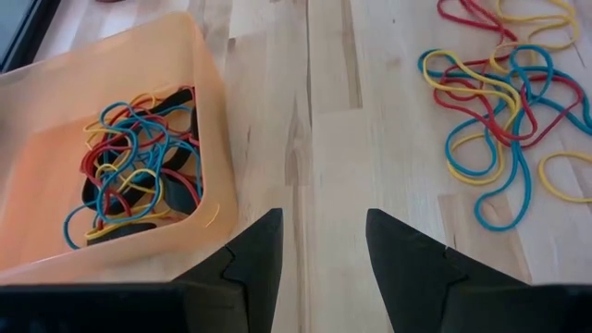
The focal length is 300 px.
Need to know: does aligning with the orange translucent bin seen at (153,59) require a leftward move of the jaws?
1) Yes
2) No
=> 1
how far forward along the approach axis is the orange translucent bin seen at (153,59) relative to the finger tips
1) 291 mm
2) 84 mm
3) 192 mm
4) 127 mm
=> 3
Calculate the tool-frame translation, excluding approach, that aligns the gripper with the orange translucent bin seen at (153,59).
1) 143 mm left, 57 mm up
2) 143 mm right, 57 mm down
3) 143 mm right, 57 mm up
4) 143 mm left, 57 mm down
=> 1
